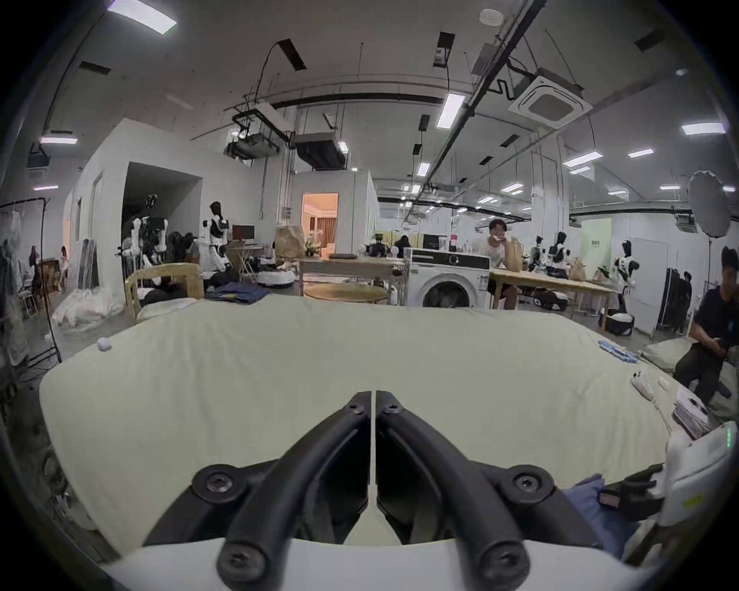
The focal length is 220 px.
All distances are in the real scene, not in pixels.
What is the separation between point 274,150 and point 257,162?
792 millimetres

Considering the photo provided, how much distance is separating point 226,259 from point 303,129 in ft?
14.641

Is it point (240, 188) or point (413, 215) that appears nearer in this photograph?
point (240, 188)

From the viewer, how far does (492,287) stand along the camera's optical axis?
1.506 metres

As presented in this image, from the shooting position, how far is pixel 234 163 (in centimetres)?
426.0

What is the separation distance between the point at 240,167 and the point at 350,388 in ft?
21.150

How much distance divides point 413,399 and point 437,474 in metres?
0.351

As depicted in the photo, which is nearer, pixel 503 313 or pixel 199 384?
pixel 199 384

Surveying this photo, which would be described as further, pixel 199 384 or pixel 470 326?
pixel 470 326

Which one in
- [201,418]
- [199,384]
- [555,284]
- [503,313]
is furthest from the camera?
[555,284]

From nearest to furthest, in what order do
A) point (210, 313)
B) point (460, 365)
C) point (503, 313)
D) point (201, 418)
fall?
point (201, 418) < point (460, 365) < point (210, 313) < point (503, 313)

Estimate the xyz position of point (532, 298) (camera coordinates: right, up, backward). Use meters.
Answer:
(3.467, -0.034, -3.842)

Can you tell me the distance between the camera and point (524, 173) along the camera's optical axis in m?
5.230

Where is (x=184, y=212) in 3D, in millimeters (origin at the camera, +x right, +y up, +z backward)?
(-4164, 1890, -3513)

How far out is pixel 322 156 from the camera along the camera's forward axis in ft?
15.660

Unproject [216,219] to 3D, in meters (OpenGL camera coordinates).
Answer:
(-2.509, 1.256, -2.892)

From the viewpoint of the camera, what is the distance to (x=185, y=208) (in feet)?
11.478

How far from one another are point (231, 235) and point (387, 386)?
5432mm

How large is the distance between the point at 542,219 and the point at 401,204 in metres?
4.680

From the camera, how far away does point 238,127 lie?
12.217 ft

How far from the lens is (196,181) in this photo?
132.55 inches

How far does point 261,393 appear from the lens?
1.136 ft

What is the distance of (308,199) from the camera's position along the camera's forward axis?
20.286ft
